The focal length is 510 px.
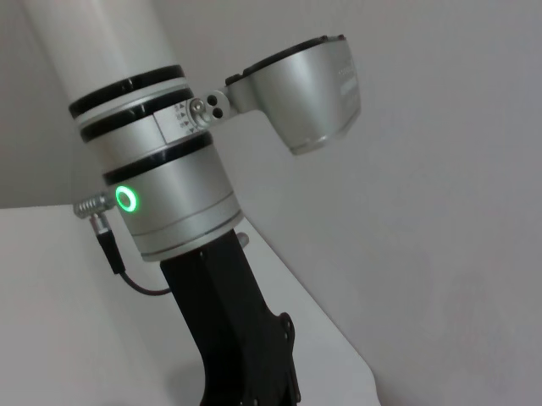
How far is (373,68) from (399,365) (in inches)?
12.17

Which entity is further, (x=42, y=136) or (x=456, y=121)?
(x=42, y=136)

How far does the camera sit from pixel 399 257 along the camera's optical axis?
0.519 m

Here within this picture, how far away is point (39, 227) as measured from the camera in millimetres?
563

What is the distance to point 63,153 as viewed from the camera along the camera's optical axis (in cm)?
113.6

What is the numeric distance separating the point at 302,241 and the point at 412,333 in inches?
7.02

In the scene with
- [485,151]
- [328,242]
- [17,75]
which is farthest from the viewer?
[17,75]

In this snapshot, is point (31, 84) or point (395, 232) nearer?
point (395, 232)

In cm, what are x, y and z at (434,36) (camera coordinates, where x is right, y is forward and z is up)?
(13.5, 44.4, 14.4)

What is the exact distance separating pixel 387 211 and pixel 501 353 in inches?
6.44

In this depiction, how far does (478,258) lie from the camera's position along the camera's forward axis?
17.48 inches

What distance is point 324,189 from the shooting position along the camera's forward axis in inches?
23.09

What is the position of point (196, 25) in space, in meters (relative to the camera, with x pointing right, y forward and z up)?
(-0.112, 0.719, 0.249)

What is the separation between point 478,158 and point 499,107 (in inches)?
1.75

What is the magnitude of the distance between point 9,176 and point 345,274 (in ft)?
2.721

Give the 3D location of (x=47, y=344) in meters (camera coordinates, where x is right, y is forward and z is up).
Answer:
(-0.195, 0.441, -0.120)

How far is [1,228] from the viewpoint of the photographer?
1.795 feet

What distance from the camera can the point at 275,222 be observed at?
2.227ft

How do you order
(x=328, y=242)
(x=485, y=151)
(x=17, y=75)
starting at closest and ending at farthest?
1. (x=485, y=151)
2. (x=328, y=242)
3. (x=17, y=75)

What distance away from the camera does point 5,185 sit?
1101mm

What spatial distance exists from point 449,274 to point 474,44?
202mm

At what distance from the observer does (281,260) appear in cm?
68.4

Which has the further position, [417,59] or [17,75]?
[17,75]
